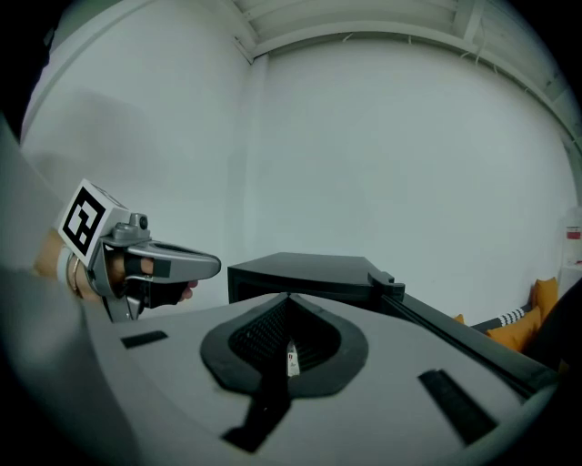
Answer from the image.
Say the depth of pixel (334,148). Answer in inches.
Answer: Somewhere near 22.7 inches.
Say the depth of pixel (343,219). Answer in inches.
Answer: Somewhere near 22.2 inches.
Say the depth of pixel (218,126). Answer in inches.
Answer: Somewhere near 25.1 inches.
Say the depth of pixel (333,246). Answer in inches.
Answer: Somewhere near 22.8 inches.
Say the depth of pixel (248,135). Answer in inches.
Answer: Somewhere near 29.1 inches.
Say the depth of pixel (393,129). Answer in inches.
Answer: Somewhere near 18.6 inches.
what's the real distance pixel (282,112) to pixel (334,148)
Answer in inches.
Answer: It's about 16.4 inches.
